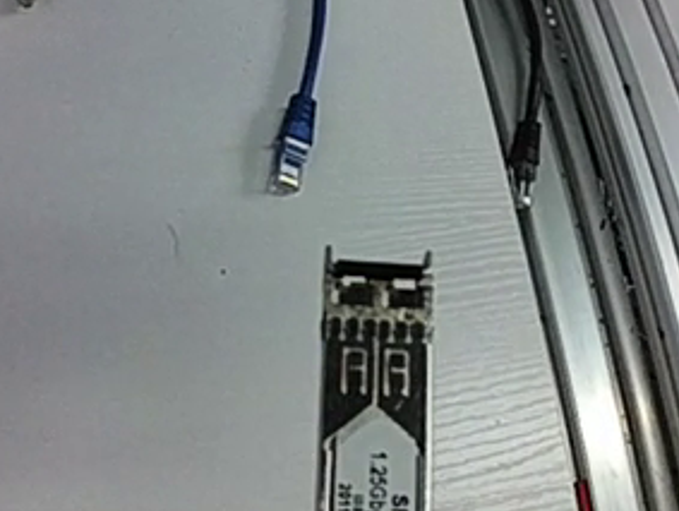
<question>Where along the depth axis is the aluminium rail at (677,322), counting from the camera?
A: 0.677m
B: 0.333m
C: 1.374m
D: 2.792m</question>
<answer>B</answer>
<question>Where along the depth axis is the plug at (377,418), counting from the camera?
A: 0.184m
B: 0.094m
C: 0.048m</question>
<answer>B</answer>
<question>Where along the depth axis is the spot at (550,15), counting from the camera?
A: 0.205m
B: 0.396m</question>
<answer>B</answer>
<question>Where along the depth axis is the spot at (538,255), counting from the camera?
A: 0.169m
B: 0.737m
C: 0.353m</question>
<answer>C</answer>
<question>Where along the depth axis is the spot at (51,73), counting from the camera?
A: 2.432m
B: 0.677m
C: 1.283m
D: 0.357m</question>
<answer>D</answer>
